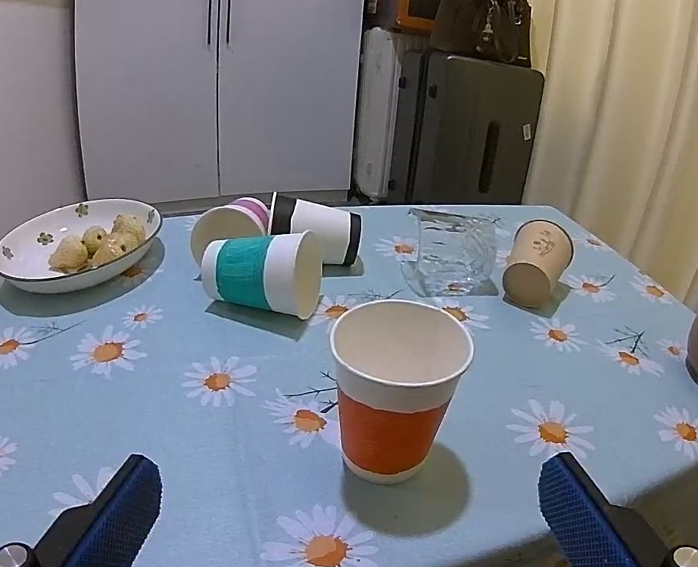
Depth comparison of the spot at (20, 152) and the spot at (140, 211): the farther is the spot at (20, 152).
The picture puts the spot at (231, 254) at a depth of fifteen inches.
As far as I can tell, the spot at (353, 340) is ten inches from the camera.
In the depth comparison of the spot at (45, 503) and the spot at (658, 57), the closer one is the spot at (45, 503).
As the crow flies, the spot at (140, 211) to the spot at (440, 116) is thirty-eight inches.
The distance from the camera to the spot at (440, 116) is forty-nine inches.
